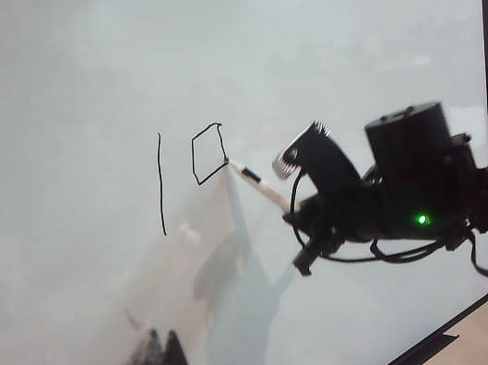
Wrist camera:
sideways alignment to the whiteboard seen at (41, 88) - left 160 millimeters
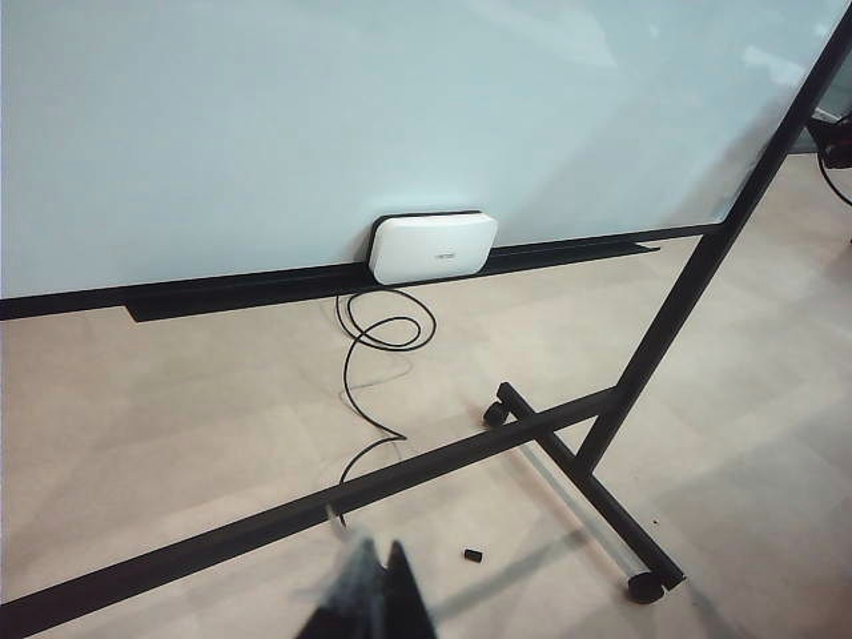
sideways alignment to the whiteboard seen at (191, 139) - left 157 millimeters
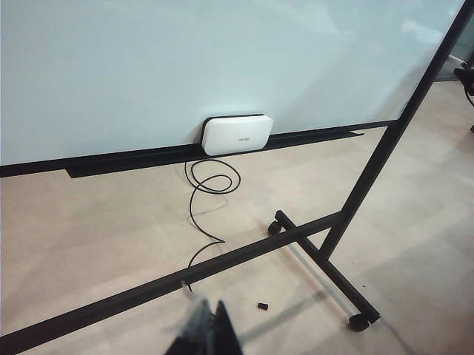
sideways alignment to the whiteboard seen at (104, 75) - left 159 millimeters
